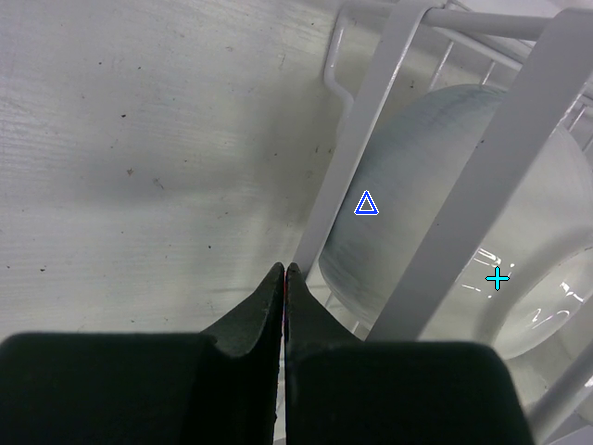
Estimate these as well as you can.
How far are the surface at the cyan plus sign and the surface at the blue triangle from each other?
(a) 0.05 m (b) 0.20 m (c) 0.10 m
a
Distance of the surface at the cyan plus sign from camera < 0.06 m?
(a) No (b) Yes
a
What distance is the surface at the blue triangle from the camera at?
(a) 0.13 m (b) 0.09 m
a
